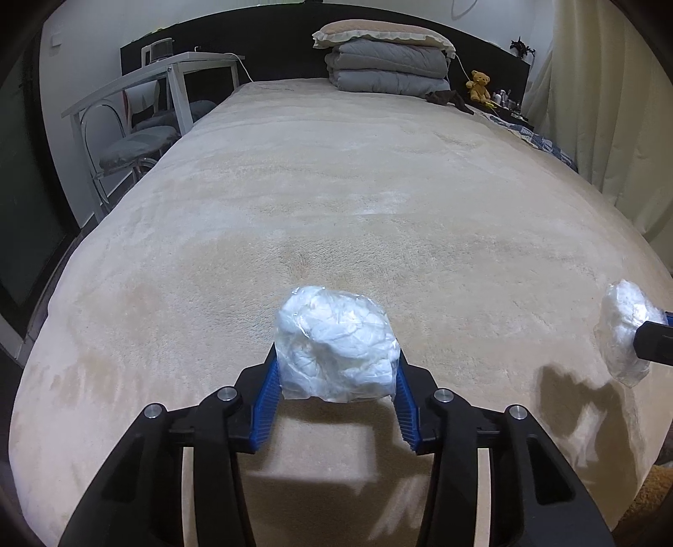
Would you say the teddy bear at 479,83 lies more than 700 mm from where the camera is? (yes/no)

Yes

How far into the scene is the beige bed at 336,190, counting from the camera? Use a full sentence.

From the lens, the beige bed at 336,190 is about 247 mm away.

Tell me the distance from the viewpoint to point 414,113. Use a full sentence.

Relative to the camera, point 414,113 sits at a depth of 636 mm.

